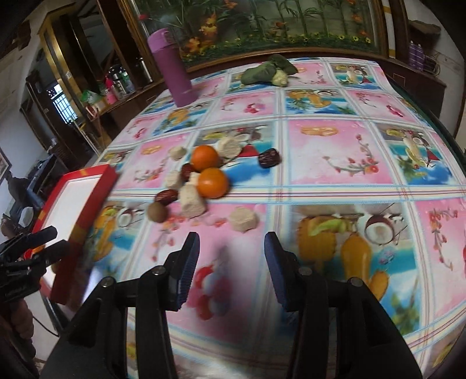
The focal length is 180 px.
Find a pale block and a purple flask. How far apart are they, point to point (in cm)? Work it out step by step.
Pale block: at (243, 219), depth: about 14.7 cm
Purple flask: at (172, 70), depth: about 34.4 cm
Offset across the image: about 35.2 cm
Depth offset = 34.4 - 14.7 = 19.7 cm
Distance = sqrt(offset across the image^2 + depth offset^2) = sqrt(35.2^2 + 19.7^2) = 40.3 cm
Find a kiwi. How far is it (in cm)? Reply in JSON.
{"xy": [157, 212], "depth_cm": 17.9}
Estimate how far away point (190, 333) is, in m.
0.104
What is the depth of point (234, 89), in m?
0.407
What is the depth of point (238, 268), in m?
0.133
